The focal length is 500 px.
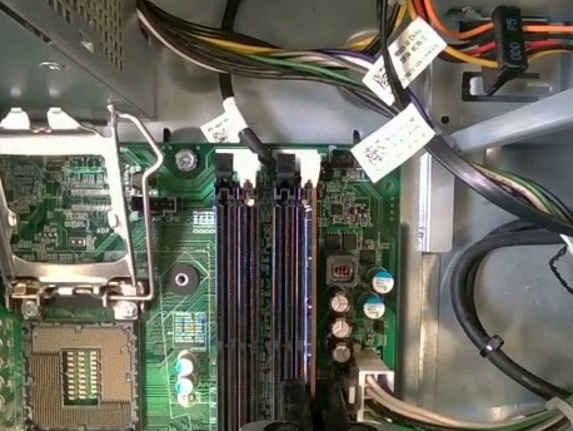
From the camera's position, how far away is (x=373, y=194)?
0.184 m

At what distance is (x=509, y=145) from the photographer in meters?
0.187

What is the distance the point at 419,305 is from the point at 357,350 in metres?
0.034

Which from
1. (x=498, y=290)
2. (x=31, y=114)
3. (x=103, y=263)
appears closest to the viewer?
(x=31, y=114)

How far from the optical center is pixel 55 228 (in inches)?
7.04

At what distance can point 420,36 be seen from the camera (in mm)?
151

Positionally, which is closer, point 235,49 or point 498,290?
point 235,49

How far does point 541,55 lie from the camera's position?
173 millimetres

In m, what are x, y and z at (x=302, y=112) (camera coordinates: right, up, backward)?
(0.006, 0.039, -0.191)

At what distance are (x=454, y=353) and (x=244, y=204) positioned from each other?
0.345 ft

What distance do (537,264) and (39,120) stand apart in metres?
0.191

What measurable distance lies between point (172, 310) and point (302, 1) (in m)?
0.125

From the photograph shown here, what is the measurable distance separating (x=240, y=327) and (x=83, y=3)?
113 millimetres

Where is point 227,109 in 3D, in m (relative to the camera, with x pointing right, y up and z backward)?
(-0.021, 0.038, -0.179)

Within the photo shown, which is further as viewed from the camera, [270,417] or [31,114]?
[270,417]

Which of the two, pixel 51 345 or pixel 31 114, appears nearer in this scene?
pixel 31 114

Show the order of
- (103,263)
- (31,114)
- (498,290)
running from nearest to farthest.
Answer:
(31,114), (103,263), (498,290)

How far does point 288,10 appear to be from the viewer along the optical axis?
190 mm

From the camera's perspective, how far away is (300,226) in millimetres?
170

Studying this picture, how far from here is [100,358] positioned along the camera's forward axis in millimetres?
179

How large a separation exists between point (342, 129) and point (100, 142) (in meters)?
0.088

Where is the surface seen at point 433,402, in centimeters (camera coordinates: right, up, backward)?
(6.0, -7.6, -19.8)

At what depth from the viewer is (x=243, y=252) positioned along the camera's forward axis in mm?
177
